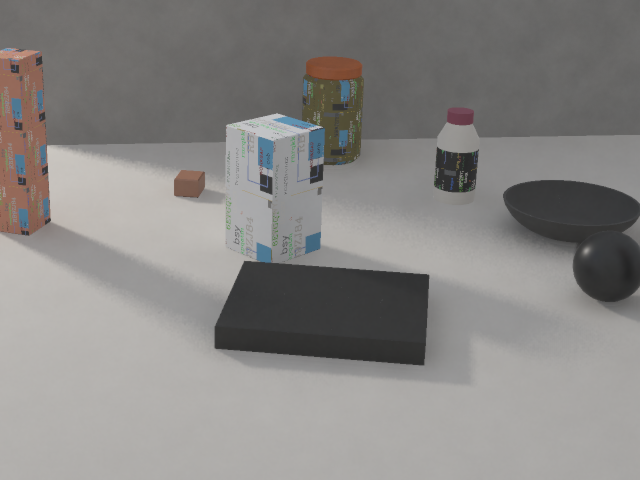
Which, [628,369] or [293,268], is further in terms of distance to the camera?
[293,268]

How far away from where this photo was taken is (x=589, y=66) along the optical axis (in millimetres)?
1631

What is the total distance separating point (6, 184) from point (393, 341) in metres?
0.464

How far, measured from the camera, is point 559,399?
902 millimetres

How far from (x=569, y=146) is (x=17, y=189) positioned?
75.7 cm

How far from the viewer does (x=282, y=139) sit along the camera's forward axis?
109.3 cm

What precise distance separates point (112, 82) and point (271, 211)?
1.641 feet

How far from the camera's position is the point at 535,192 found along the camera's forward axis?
1.299m

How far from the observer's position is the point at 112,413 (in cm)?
85.8

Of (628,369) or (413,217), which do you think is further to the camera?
(413,217)

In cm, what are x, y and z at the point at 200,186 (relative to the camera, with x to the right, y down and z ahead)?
(-13.7, -6.1, 131.7)

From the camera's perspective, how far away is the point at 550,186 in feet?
4.282

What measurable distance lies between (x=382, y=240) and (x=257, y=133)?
19.3 cm

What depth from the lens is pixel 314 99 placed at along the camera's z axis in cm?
141.5

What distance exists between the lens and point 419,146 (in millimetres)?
1534

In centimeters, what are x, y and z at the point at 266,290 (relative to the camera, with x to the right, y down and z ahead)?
(-4.8, 4.5, 102.4)

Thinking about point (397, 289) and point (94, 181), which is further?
point (94, 181)
